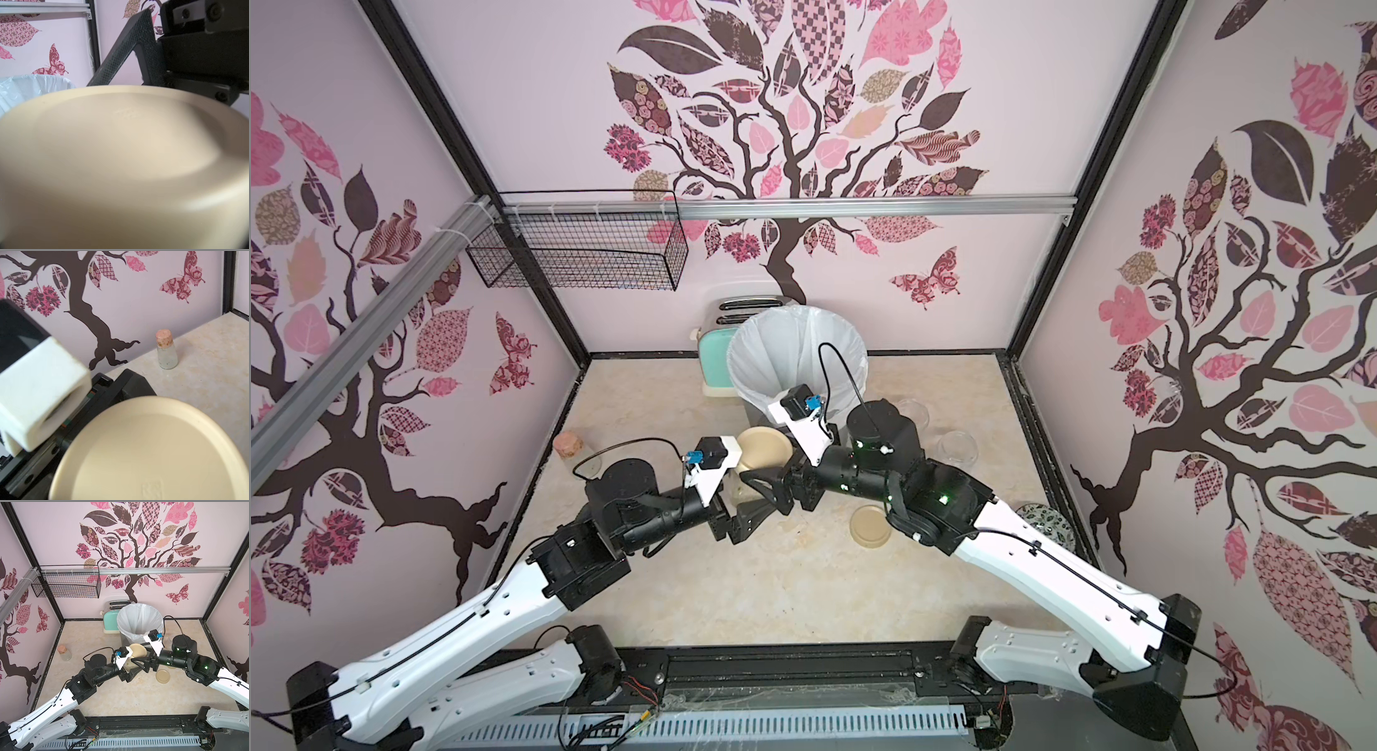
- Along the optical axis, what's the offset from the lid near (153, 477) to the spot at pixel (153, 367) (centimetres)? No need to be exact. Return JSON.
- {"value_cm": 61}
- Find the distance between the lid near (153, 477) and the spot at pixel (205, 470). (in centimetres) No need to be exact. Return JSON.
- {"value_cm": 2}
- does the spot at pixel (62, 481) exceed 10 cm in distance from the camera
Return JSON.
- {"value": false}
- When you look at this picture and think about how far things are from the camera, which would you say is nearer, the spot at pixel (205, 470) or the spot at pixel (144, 326)? Return JSON.
- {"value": "spot at pixel (205, 470)"}
- What is the true 3D distance from the spot at pixel (241, 481) to the spot at pixel (153, 367) (centimetres)? No need to be exact. Return JSON.
- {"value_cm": 62}
- Need depth of the spot at pixel (241, 481) from the camera. (in centimetres) No need to be exact. Return JSON.
- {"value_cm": 7}
- What's the distance to the spot at pixel (46, 484) from the camera position (centimetres)? No need to be exact. Return JSON.
- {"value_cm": 9}
